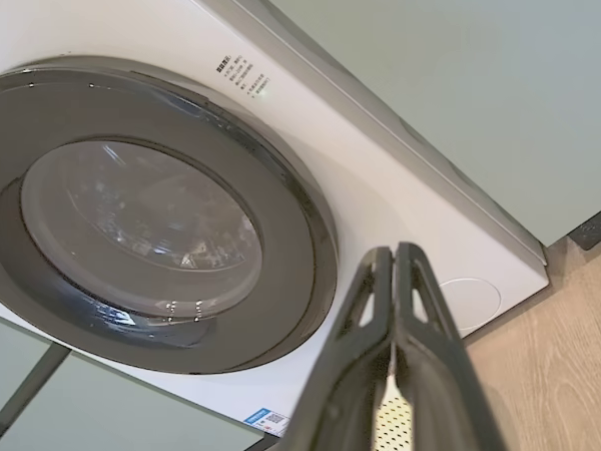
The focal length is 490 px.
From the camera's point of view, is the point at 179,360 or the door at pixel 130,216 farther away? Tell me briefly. Looks like the point at 179,360.
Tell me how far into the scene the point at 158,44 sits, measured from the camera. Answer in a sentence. I'd say 49.5 centimetres.
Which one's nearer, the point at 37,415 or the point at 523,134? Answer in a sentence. The point at 523,134 is nearer the lens.
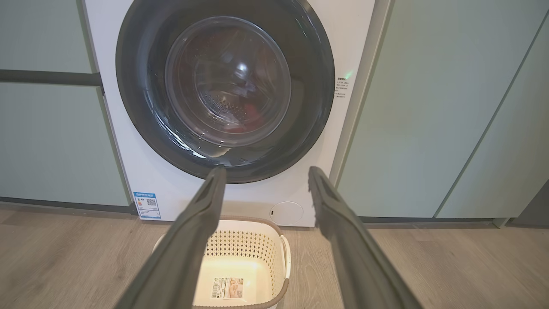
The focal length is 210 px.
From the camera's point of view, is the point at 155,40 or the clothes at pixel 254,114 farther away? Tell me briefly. Looks like the clothes at pixel 254,114.
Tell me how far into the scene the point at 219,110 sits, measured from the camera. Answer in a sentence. I'd say 55.3 centimetres.
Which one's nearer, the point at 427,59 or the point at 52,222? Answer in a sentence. The point at 427,59 is nearer the lens.
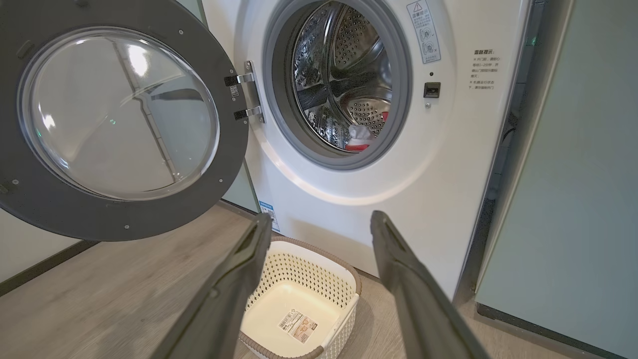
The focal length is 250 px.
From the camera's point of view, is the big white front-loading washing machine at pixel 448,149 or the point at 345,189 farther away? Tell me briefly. Looks like the point at 345,189.
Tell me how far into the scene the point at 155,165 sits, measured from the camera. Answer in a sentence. I'd say 48.5 centimetres.
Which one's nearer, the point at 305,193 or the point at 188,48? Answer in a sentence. The point at 188,48 is nearer the lens.
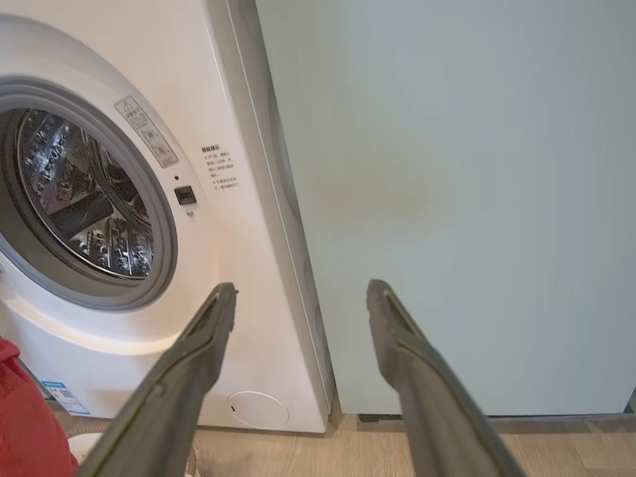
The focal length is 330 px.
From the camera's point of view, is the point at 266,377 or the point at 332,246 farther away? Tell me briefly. Looks like the point at 266,377.
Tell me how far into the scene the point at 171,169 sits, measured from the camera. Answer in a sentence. I'd say 36.7 centimetres.
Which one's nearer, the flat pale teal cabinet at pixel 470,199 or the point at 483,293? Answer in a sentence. The flat pale teal cabinet at pixel 470,199 is nearer the lens.
